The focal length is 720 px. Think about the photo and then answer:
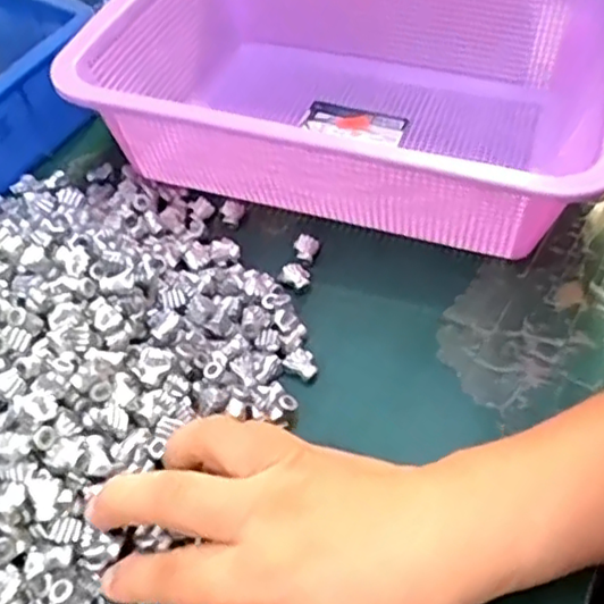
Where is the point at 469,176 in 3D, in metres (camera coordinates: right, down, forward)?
(0.076, -0.057, 0.323)

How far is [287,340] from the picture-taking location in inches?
14.82

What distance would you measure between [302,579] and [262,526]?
0.02m

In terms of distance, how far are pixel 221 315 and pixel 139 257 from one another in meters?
0.05

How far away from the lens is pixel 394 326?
0.39 meters

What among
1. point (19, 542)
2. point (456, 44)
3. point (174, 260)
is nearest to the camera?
point (19, 542)

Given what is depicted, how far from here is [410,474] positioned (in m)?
0.28

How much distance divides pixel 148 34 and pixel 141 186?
0.315 feet

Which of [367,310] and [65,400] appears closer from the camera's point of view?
[65,400]

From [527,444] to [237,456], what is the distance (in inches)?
4.58

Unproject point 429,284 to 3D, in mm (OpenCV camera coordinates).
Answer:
(72, -10, 403)

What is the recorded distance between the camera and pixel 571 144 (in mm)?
428

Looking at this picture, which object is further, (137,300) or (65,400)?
(137,300)

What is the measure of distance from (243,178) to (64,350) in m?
0.14

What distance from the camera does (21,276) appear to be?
0.35 metres

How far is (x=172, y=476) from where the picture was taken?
26.8 centimetres

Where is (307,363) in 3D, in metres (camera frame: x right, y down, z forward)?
(0.003, 0.032, 0.368)

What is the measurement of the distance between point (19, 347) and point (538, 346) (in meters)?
0.25

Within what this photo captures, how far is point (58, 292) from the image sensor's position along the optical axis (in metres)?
0.34

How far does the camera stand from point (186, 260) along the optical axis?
0.40 m

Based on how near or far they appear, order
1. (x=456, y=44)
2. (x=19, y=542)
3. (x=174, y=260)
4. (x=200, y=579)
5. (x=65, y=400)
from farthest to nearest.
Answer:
(x=456, y=44)
(x=174, y=260)
(x=65, y=400)
(x=19, y=542)
(x=200, y=579)

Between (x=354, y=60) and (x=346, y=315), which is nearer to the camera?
(x=346, y=315)

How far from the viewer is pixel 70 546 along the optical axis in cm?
29.2
